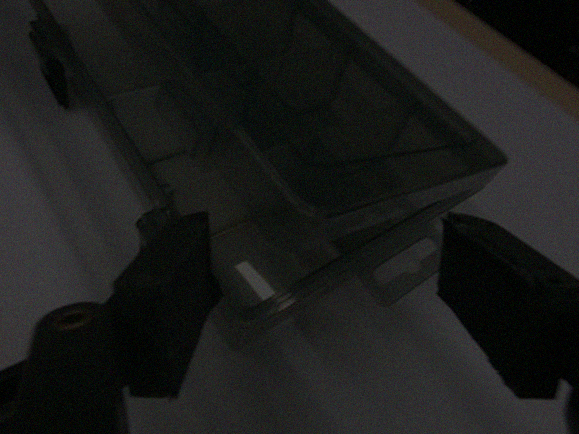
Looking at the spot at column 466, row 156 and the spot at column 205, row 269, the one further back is the spot at column 466, row 156.
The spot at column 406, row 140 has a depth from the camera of 19.5 cm.
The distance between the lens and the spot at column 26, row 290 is 14.0 cm.
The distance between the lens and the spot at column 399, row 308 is 16.7 cm.
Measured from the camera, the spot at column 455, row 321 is 16.9 cm away.
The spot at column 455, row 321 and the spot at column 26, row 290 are 16.9 cm apart.
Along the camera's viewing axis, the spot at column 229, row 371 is 13.8 cm out.
